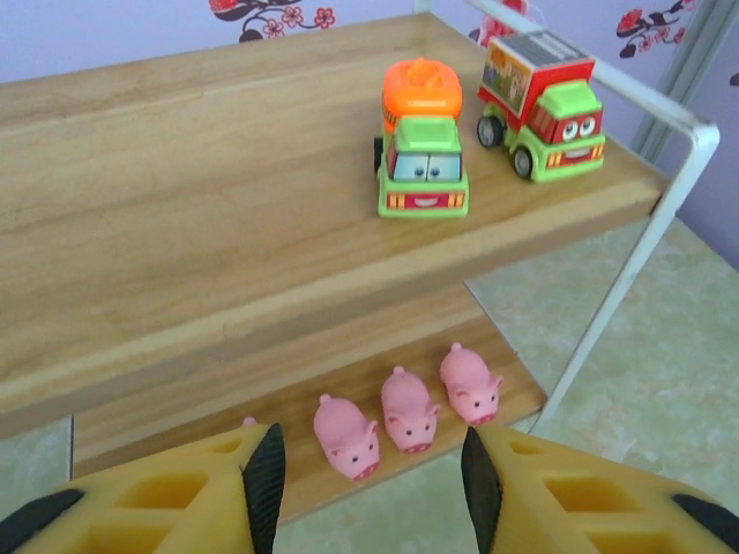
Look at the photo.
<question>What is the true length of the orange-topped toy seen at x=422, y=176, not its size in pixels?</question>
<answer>5.3 centimeters.</answer>
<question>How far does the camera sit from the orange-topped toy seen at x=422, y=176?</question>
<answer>14.2 centimeters.</answer>
